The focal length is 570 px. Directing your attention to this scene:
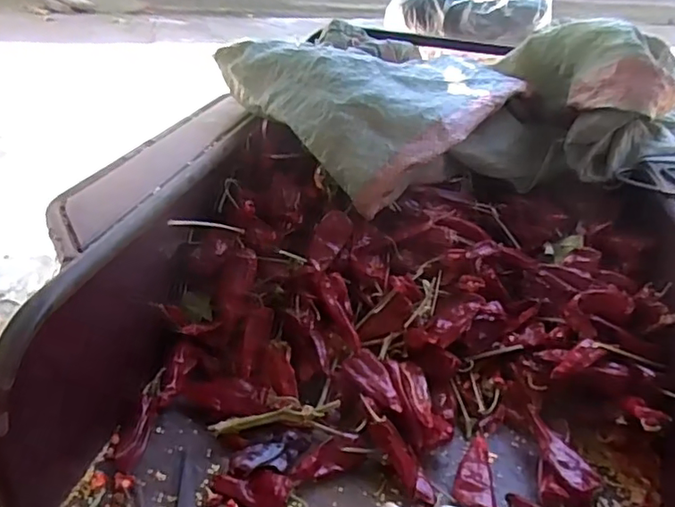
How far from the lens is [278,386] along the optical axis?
616 mm

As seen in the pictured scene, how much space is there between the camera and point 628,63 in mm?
702

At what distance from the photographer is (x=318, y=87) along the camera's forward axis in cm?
66.8

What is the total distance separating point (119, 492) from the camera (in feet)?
1.672

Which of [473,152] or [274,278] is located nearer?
[274,278]

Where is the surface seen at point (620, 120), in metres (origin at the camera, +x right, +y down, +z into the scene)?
(0.355, -0.167, 0.744)

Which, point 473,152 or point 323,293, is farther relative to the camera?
point 473,152

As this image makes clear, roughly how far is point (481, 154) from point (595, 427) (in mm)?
372

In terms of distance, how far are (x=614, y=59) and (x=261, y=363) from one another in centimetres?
56.3

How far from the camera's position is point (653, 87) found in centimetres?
69.6

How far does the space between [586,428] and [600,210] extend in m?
0.311

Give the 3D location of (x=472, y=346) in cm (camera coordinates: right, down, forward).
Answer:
(15.2, 10.6, 66.1)

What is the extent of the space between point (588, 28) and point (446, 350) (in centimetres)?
46.2

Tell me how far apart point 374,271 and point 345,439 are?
0.647 ft

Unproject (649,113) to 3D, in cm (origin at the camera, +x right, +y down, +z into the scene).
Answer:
(37.2, -16.7, 70.8)

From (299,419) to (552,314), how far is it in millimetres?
326

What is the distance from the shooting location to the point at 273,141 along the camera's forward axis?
0.739 meters

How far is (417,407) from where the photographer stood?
1.939 ft

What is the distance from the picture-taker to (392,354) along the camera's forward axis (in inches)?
25.65

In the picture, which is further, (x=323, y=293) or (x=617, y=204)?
(x=617, y=204)

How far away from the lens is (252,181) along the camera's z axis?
722 mm

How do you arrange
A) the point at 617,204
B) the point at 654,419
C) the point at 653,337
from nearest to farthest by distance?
1. the point at 654,419
2. the point at 653,337
3. the point at 617,204

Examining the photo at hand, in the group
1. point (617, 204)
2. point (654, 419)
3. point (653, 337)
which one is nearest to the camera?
point (654, 419)
